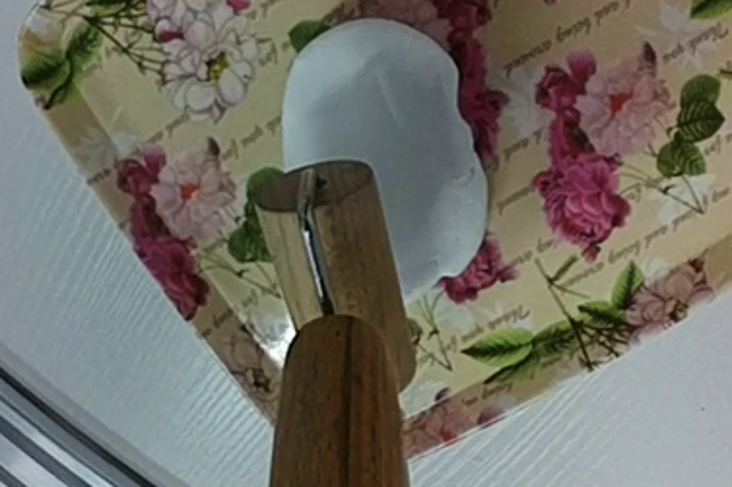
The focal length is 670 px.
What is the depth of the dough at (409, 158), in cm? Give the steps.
Real size ≈ 8.4 cm
Edges: (306, 46), (483, 239)
Apparent size = √((483 − 306)² + (239 − 46)²) = 262 px
Distance = focal length × real size / apparent size = 670 × 8.4 / 262 = 21.5 cm
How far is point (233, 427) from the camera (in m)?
0.264
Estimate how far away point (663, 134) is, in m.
0.203
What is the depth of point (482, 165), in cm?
21.4
